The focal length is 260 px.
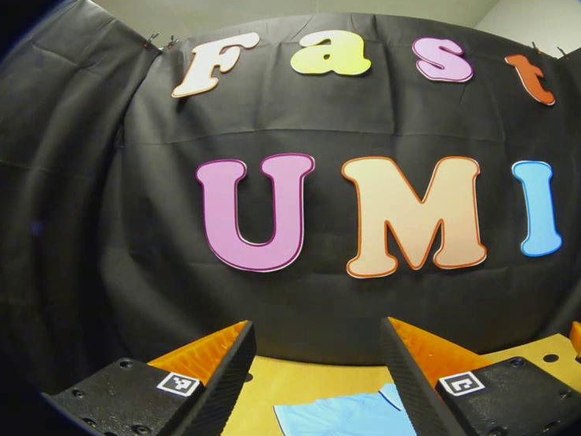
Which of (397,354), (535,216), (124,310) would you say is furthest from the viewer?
(124,310)

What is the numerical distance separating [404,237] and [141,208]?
2.399ft

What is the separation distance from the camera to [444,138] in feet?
1.625

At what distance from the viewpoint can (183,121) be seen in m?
0.705

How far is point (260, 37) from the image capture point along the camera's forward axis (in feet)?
2.360

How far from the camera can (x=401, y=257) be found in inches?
19.69

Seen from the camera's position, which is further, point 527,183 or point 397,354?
point 527,183

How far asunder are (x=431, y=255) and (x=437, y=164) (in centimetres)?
23.8

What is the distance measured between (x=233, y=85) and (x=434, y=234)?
755 mm

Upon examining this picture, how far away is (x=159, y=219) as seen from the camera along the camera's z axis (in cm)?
65.6

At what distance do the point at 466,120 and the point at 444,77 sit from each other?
7.59 inches

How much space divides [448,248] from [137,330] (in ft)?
3.111

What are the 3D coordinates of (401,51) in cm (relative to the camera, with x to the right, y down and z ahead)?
(33.3, -60.9, 57.1)

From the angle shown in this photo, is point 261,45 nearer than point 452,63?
No

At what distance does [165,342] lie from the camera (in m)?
0.634

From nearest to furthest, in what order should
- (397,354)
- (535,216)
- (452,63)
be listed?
1. (397,354)
2. (535,216)
3. (452,63)

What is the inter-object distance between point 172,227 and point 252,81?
1.811 ft

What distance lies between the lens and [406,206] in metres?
0.502

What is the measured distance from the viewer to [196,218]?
63.2 centimetres

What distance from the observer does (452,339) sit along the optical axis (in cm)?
45.9

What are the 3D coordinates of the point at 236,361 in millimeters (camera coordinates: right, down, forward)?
(-30, 81, 106)

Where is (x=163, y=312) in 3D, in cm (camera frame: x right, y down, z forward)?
(-39.6, 32.3, 64.5)

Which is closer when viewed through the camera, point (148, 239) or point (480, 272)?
point (480, 272)
